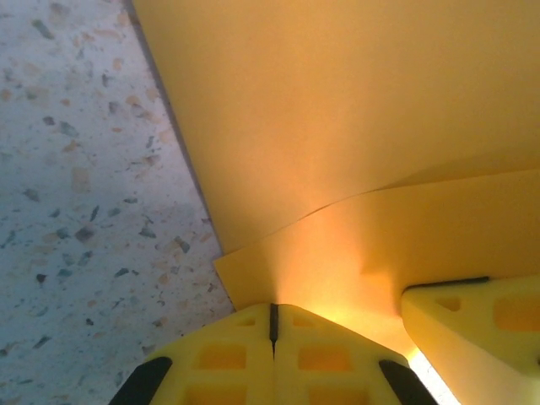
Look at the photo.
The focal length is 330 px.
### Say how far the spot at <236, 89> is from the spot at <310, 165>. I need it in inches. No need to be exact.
1 in

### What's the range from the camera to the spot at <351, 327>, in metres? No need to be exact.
0.10 m

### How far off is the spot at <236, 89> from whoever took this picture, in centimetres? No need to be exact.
7 cm

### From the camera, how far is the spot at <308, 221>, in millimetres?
88 mm

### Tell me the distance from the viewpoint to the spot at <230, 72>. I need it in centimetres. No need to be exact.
7 cm

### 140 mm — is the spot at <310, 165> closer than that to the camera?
Yep

